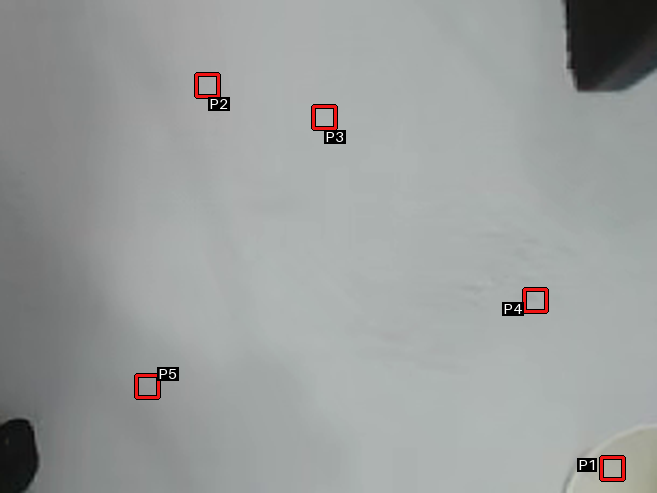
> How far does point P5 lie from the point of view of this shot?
About 12.9 inches from the camera.
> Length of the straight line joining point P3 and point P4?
Roughly 4.9 inches in a straight line.
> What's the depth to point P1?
Roughly 16.9 inches.
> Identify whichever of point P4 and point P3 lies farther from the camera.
It would be point P4.
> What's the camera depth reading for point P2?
Estimated at 14.3 inches.
